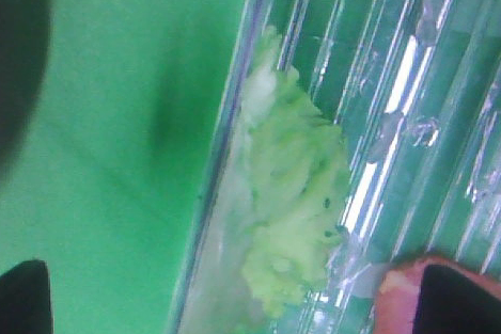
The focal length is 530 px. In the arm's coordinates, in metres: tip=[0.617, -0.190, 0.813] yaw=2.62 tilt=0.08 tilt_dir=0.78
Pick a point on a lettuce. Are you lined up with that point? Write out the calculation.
Lettuce: pixel (290, 205)
Spot straight below the gripper: (236, 172)
Gap right in the picture ≈ 0.017 m
Gap up in the picture ≈ -0.006 m
Picture right, in the arm's axes = (cos(yaw), sin(yaw)) = (cos(2.62), sin(2.62)) = (-0.867, 0.498)
Picture up, in the arm's axes = (-sin(yaw), cos(yaw)) = (-0.498, -0.867)
Move = gap right × picture right + gap up × picture up = 0.017 × (-0.867, 0.498) + (-0.006) × (-0.498, -0.867) = (-0.012, 0.014) m
Target = tip + move = (0.617, -0.190) + (-0.012, 0.014) = (0.605, -0.176) m
Distance to move = √((-0.012)² + 0.014²) = 0.018 m
Lined up (within 0.02 m)? 0.018 < 0.02, so yes
